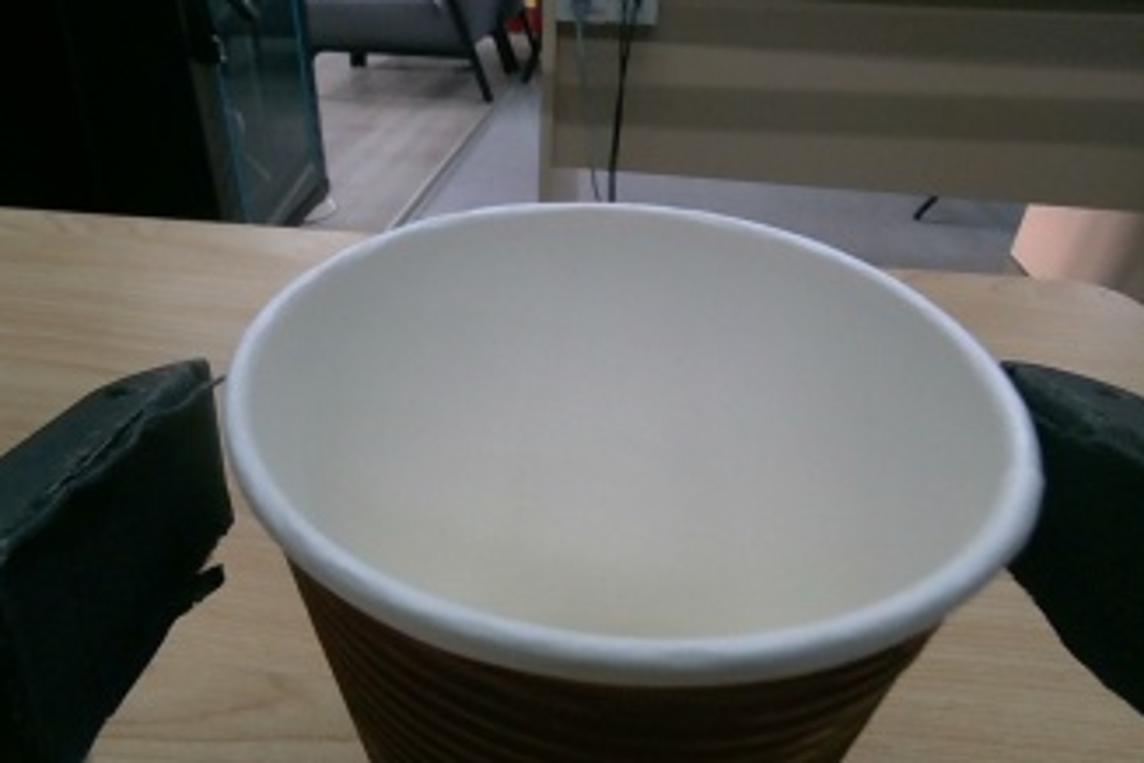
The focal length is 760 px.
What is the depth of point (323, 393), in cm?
10.3
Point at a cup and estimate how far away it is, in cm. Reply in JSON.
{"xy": [634, 502], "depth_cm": 11.6}
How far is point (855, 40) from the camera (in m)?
1.244
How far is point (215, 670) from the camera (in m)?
0.173
